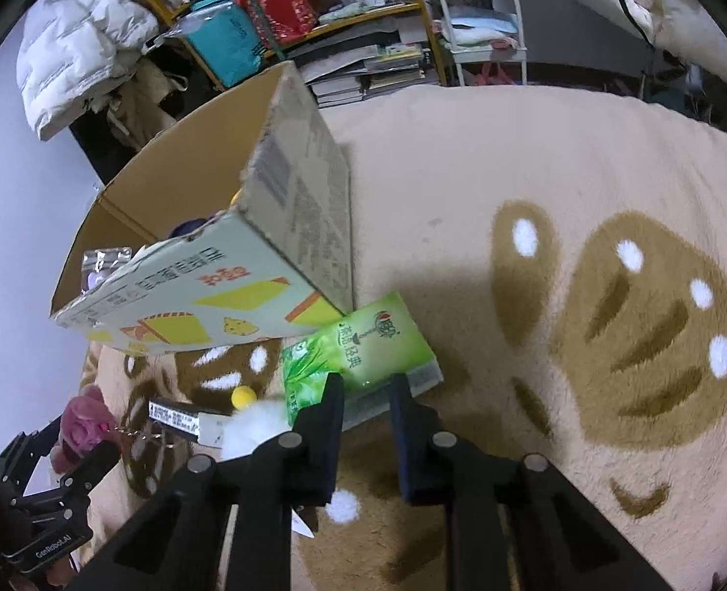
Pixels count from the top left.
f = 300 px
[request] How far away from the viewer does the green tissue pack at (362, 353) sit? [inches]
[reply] 5.4 in
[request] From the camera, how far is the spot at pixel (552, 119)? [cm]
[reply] 20.5 cm
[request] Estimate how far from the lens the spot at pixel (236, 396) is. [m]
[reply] 0.165 m
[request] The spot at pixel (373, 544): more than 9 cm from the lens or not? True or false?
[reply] True
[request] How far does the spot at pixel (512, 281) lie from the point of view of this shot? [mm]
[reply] 159 mm
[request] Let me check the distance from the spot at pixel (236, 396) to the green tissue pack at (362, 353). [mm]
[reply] 89 mm
